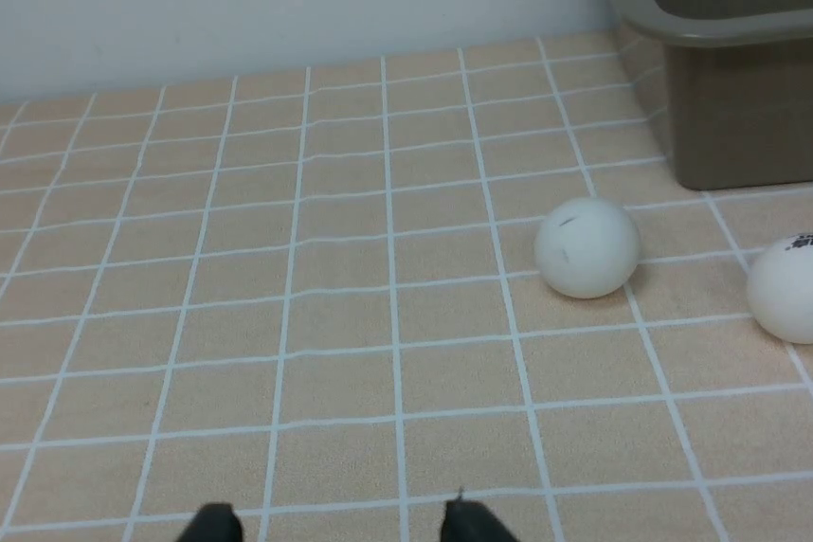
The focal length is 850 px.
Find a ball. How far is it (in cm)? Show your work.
Location: (808, 277)
Endpoints: (810, 233), (810, 343)
Size in pixels = 343 - 233 = 110 px
Real size ≈ 3.8 cm
Depth = focal length * real size / size in pixels = 850 * 3.8 / 110 = 29.4 cm
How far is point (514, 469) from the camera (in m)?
0.290
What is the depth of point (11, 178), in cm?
49.2
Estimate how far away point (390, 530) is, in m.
0.279
